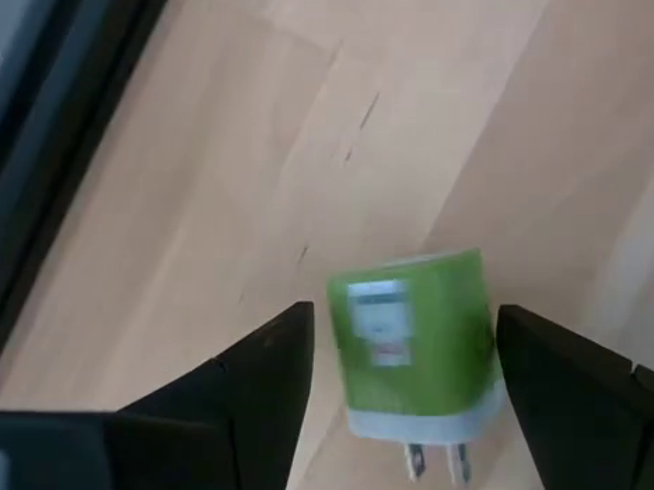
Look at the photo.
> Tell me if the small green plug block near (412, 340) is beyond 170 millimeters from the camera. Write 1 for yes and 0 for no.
0
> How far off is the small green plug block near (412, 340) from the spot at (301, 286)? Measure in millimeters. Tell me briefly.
Around 42 millimeters, point to point.
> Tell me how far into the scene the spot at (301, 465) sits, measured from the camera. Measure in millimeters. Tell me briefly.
Depth: 128 millimeters.
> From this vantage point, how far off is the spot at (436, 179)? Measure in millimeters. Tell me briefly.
Around 122 millimeters.
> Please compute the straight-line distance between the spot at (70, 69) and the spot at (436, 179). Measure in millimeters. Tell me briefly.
Roughly 100 millimeters in a straight line.
